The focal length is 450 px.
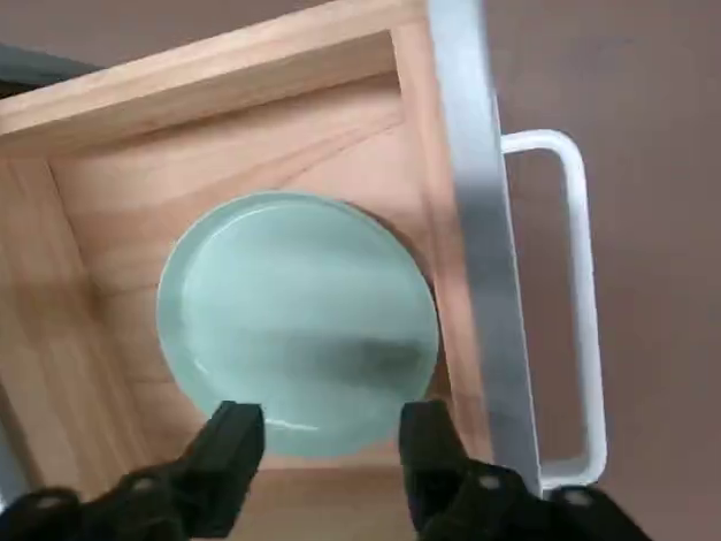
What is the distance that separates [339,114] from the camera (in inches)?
10.67

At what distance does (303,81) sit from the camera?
0.24 meters

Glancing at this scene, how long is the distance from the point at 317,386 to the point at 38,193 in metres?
0.24

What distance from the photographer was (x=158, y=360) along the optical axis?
0.35 metres

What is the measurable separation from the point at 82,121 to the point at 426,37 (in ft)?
0.58

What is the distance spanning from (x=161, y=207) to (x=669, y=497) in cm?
56.8

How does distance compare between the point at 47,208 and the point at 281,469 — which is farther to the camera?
the point at 281,469

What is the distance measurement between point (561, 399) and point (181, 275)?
39.3cm

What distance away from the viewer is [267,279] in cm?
30.5

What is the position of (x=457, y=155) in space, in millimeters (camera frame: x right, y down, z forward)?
(30, -36, 139)

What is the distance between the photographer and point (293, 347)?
0.31 metres

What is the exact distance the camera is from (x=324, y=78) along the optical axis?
0.24 m

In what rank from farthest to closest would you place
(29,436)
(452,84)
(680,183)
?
1. (680,183)
2. (29,436)
3. (452,84)

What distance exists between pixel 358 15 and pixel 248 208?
151mm

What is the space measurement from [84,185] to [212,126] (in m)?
0.11

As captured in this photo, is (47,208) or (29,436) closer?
(29,436)

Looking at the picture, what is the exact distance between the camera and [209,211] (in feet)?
0.95

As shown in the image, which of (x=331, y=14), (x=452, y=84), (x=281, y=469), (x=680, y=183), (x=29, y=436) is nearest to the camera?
(x=452, y=84)

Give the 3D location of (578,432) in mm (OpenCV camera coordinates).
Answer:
(233, 172, 467)

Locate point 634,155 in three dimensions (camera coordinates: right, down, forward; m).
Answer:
(0.243, -0.102, 0.393)

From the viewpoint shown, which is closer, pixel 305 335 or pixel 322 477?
pixel 305 335

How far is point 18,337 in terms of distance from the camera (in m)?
0.28

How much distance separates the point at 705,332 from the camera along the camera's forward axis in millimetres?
416
